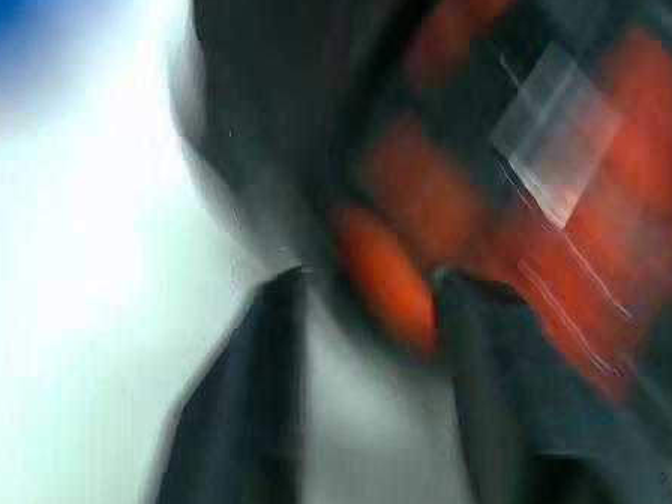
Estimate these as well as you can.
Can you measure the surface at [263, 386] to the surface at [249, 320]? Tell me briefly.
I'd say 1.5 centimeters.
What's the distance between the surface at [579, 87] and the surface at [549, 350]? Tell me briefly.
I'd say 11.2 centimeters.
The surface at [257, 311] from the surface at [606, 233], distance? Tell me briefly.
Roughly 9.5 centimeters.
